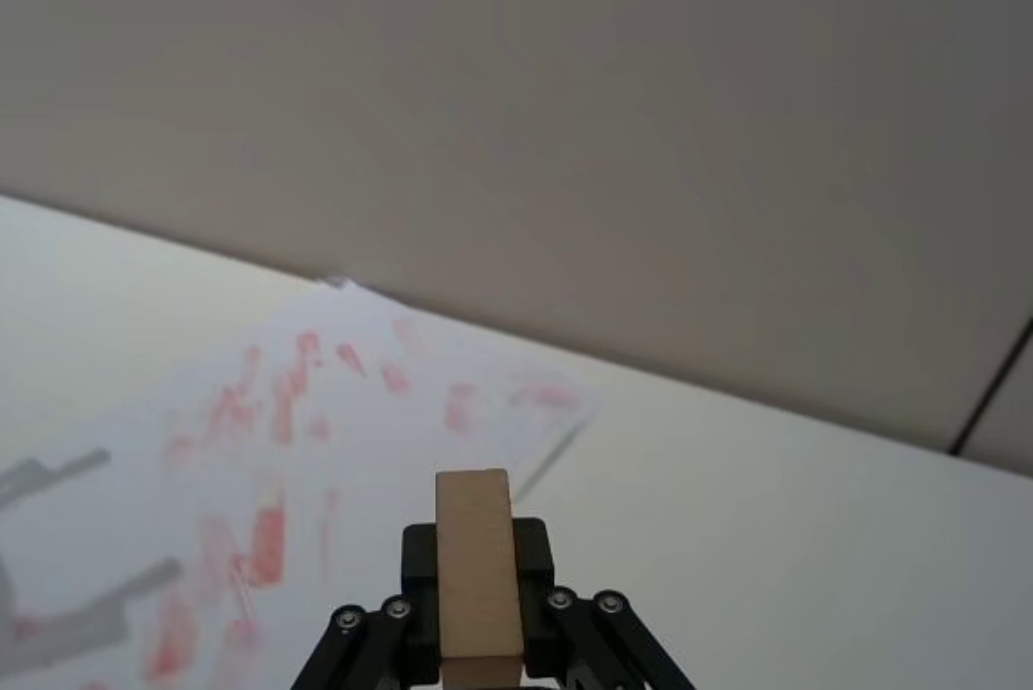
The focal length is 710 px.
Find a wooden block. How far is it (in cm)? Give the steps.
Position in the image: (483, 638)
Endpoints: (440, 581), (515, 576)
Span in pixels = √((515 - 440)² + (581 - 576)²) = 75 px
Physical span ≈ 1.6 cm
Distance from the camera = focal length × physical span / span in pixels = 710 × 1.6 / 75 = 15.1 cm
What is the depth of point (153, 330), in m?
0.428
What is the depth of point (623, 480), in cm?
35.1
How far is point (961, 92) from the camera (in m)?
0.280
